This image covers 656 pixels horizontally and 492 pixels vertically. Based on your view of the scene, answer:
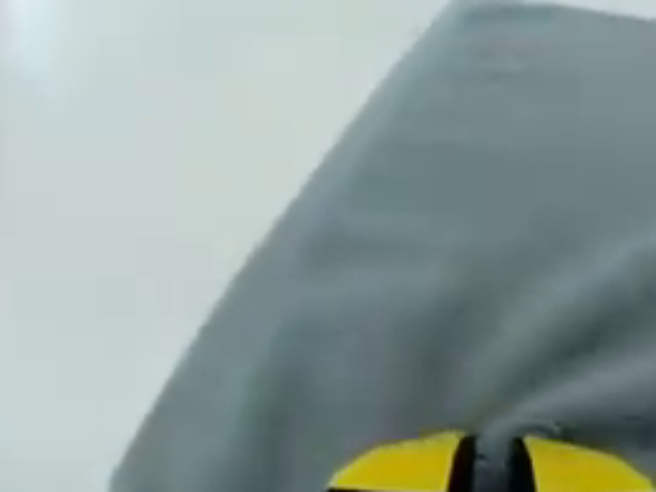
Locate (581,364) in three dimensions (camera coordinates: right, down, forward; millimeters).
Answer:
(64, 32, 124)

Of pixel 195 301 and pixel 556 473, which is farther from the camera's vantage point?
pixel 195 301

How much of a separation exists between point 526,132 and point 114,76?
250 mm

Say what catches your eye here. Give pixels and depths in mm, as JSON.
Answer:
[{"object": "white table", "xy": [31, 210], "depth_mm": 224}]

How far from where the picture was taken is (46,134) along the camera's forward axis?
27.2cm

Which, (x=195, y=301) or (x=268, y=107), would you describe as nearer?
(x=195, y=301)

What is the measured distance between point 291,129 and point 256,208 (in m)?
0.050

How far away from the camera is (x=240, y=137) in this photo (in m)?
0.233

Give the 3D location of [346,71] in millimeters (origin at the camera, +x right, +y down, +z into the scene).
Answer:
(7, -87, 262)

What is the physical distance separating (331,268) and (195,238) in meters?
0.056

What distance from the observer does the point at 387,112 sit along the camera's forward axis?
226 millimetres

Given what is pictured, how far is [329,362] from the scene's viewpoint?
0.143 m

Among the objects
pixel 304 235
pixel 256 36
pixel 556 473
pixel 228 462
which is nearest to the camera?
pixel 556 473

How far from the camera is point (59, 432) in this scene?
0.143 metres

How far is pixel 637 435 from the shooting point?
10.8 centimetres

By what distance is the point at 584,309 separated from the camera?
0.134 m

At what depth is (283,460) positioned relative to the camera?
127 millimetres
